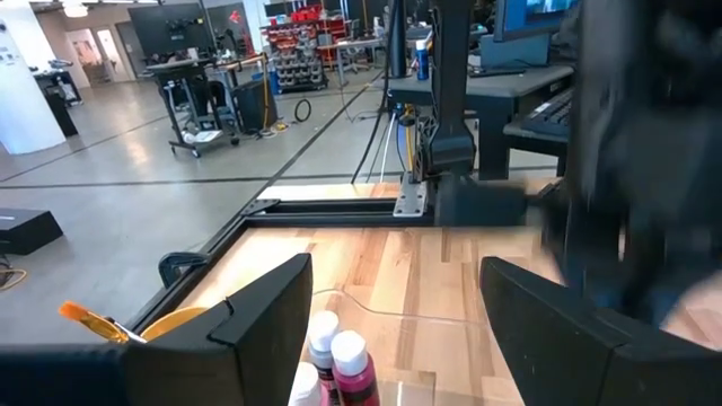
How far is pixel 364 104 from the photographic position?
496.7 cm

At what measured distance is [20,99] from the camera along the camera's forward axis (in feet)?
15.000

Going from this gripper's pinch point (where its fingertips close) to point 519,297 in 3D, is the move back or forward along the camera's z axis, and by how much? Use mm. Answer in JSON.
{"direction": "back", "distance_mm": 25}

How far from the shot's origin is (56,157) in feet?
15.140

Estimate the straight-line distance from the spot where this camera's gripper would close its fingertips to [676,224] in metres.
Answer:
0.123

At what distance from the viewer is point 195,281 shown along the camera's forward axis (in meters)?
0.550

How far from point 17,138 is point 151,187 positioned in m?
2.830

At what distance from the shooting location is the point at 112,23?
5.287 metres

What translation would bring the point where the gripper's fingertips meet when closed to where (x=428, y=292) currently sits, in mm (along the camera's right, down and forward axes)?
(73, 93, 365)

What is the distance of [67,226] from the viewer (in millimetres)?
2877

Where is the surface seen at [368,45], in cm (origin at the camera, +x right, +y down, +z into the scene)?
(6.4, -255.6, 579.4)

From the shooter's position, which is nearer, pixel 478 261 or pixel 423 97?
pixel 478 261

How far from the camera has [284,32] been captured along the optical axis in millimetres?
5373

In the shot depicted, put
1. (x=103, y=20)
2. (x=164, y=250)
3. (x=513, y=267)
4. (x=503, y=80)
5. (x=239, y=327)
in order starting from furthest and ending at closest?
(x=103, y=20) > (x=164, y=250) > (x=503, y=80) > (x=513, y=267) > (x=239, y=327)

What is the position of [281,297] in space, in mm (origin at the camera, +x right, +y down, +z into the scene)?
(-18, 20, 78)

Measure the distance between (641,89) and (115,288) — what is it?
251.4cm

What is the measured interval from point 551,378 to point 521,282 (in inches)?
0.82

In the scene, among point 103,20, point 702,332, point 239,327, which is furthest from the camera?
point 103,20

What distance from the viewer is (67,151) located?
4.813 meters

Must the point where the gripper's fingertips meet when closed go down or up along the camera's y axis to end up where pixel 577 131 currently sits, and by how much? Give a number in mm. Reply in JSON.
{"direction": "up", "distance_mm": 56}

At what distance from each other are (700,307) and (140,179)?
412.8 cm

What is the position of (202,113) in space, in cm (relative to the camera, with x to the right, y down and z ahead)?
(-190.0, -109.2, 427.0)

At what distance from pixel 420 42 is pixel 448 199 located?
2.937 ft

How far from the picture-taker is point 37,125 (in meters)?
4.739

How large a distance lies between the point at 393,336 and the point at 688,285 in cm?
30.2

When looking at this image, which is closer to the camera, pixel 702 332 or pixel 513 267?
pixel 513 267

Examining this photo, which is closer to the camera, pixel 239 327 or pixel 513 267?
pixel 239 327
